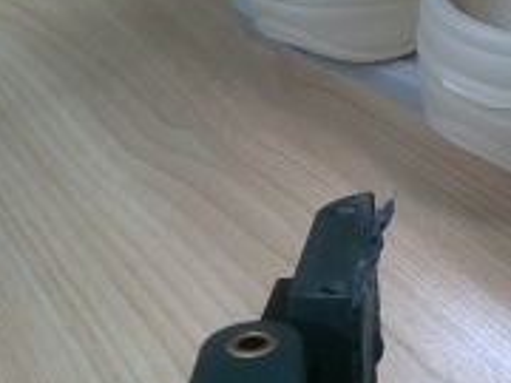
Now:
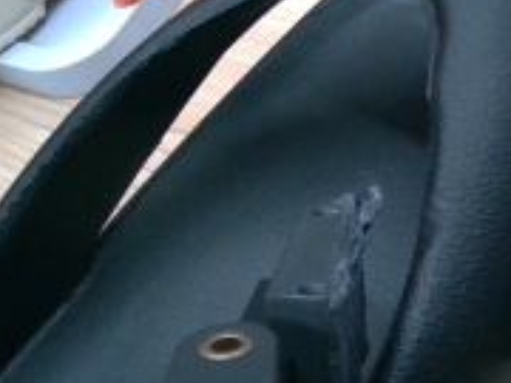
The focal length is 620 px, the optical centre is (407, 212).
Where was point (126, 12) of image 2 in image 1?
out of view
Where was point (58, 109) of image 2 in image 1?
out of view
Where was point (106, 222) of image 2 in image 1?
out of view
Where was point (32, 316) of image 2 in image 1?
out of view
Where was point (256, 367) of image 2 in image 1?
on the gripper
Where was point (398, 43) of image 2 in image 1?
out of view
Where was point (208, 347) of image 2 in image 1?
on the gripper
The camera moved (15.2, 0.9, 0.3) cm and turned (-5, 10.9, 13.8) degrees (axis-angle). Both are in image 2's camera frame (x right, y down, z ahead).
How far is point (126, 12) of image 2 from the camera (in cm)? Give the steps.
Match in image 1: out of view, so can't triangulate
Depth ≈ 18.6 cm
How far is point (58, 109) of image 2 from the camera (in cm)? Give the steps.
Match in image 1: out of view, so can't triangulate
Depth ≈ 18.8 cm
